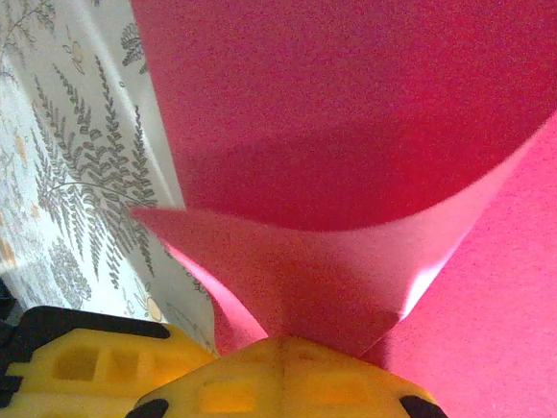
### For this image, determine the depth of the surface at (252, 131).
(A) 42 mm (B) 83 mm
B

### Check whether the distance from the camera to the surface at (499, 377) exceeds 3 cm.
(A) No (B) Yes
B

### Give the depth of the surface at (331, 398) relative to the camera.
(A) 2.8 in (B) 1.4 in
A

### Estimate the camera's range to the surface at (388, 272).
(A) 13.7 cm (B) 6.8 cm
B

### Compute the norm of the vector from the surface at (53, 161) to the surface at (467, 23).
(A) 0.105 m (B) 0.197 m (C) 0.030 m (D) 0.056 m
B

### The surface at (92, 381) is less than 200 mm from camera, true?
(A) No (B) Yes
B

